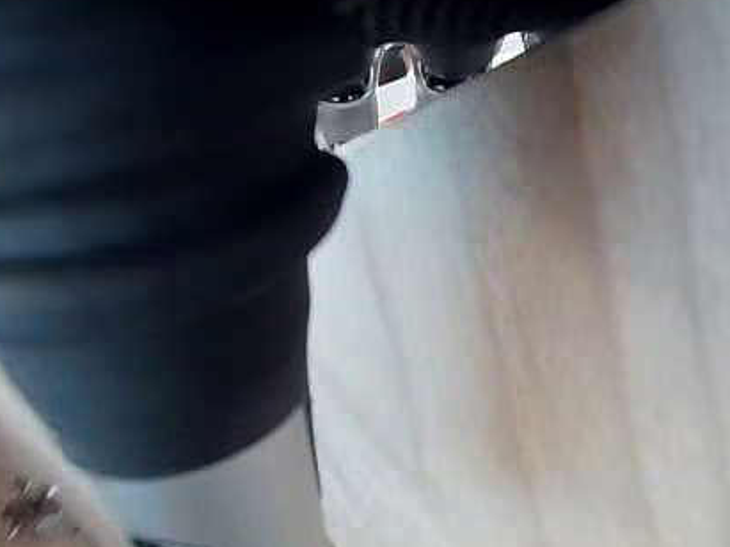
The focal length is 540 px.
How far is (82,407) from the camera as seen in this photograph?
2.28 inches

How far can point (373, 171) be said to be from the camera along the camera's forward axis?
0.112m

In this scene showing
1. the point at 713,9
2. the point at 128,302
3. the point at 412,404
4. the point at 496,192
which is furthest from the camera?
the point at 412,404

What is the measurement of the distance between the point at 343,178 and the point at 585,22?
0.156ft

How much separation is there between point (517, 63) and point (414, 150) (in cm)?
2.3

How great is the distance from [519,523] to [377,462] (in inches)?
1.66

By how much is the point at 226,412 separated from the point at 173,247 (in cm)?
2.0

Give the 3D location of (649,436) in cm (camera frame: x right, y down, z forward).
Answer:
(5.9, 3.4, 10.6)

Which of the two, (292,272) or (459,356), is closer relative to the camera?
(292,272)

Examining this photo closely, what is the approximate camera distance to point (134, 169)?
48mm

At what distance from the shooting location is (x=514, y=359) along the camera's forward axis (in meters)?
0.111

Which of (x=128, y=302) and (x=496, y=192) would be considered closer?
(x=128, y=302)

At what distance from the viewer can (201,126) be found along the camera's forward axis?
0.166ft

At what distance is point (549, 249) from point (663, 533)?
0.076 m

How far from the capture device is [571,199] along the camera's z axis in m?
0.096

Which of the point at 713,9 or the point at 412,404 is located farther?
the point at 412,404

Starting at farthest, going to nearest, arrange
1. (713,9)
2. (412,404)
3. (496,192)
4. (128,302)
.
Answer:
(412,404), (496,192), (713,9), (128,302)

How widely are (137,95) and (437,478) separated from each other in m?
0.123

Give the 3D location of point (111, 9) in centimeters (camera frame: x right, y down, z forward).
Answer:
(-2.0, -2.0, 4.6)

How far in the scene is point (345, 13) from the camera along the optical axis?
6.4 cm

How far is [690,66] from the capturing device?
82 millimetres

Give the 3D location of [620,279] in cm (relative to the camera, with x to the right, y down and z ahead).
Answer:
(4.6, 0.1, 9.6)

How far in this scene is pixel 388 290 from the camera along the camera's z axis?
123mm
